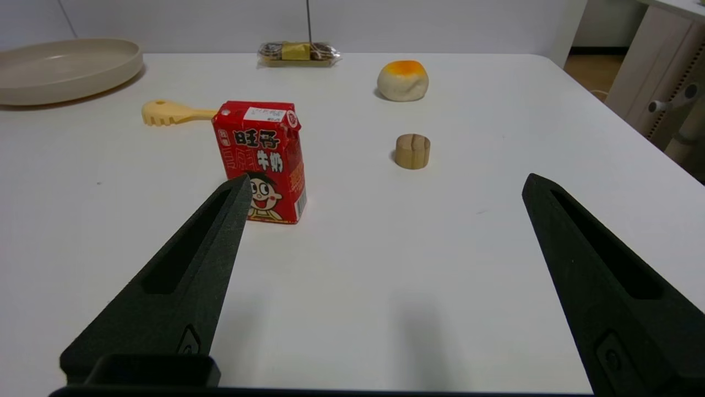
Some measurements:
Input: Camera distance of pixel (416, 114)? Round it.
Output: The distance between the camera and pixel (416, 114) comes out to 43 centimeters.
Input: What's the depth to pixel (30, 98)? Round it.
Output: Pixel (30, 98) is at a depth of 43 centimeters.
Input: I'd like the distance from the camera to pixel (9, 128). Round it.
Output: Looking through the camera, pixel (9, 128) is about 40 centimeters away.
